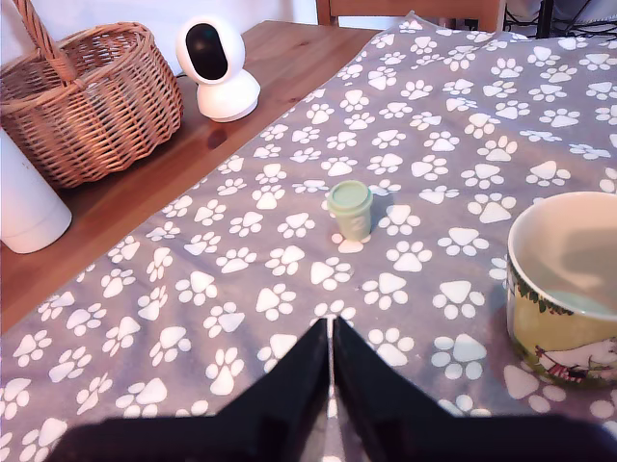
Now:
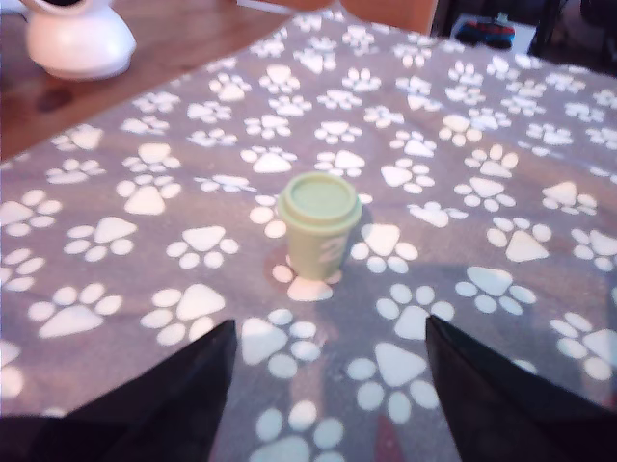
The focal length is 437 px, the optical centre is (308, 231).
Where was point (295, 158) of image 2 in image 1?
[355, 163]
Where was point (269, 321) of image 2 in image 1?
[326, 263]
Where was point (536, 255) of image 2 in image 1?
[501, 218]
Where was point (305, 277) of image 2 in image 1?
[349, 239]
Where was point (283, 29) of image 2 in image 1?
[364, 52]
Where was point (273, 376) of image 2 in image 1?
[324, 289]
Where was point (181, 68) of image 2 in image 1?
[290, 101]
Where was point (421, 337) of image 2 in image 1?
[408, 269]
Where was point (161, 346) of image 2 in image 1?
[274, 275]
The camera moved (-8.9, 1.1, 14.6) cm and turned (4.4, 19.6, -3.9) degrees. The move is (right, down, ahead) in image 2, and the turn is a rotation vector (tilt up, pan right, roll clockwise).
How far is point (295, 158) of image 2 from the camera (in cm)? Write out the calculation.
Match in image 1: (355, 163)
Lens distortion: small
With the camera's turn undone = (355, 163) rotated by (-4.4, -19.6, 3.9) degrees = (207, 194)
Parallax in x = 207 - 295 = -88 px
Pixels from centre = 207 - 308 = -101 px
Depth = (focal length * move right - pixels from centre * move ahead) / parallax = (437 * (-8.9) - (-101) * 14.6) / (-88) = (-3889.3 - (-1474.6)) / (-88) = -2414.7 / (-88) = 27.4 cm
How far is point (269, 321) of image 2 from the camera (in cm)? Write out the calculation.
Match in image 1: (326, 263)
Lens distortion: small
With the camera's turn undone = (326, 263) rotated by (-4.4, -19.6, 3.9) degrees = (168, 296)
Parallax in x = 168 - 269 = -101 px
Pixels from centre = 168 - 308 = -140 px
Depth = (focal length * move right - pixels from centre * move ahead) / parallax = (437 * (-8.9) - (-140) * 14.6) / (-101) = (-3889.3 - (-2044)) / (-101) = -1845.3 / (-101) = 18.3 cm
